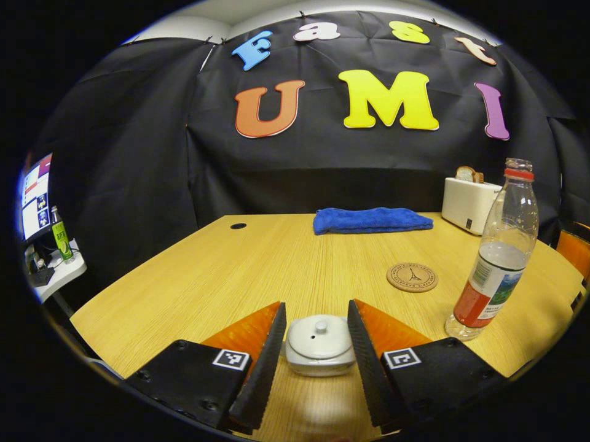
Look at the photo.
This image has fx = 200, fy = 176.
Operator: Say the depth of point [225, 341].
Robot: 8 cm.
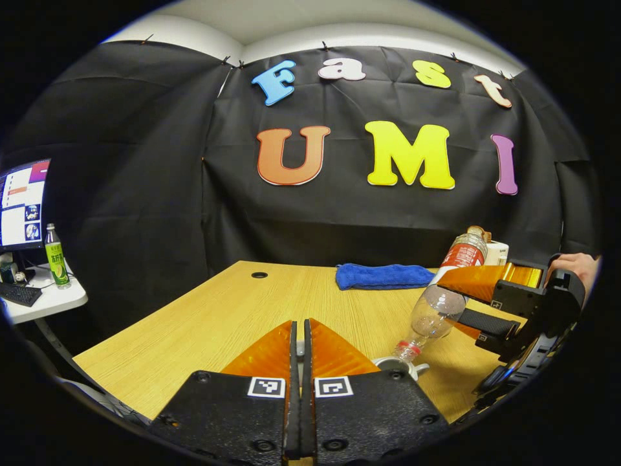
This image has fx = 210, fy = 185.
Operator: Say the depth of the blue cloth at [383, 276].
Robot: 58 cm.
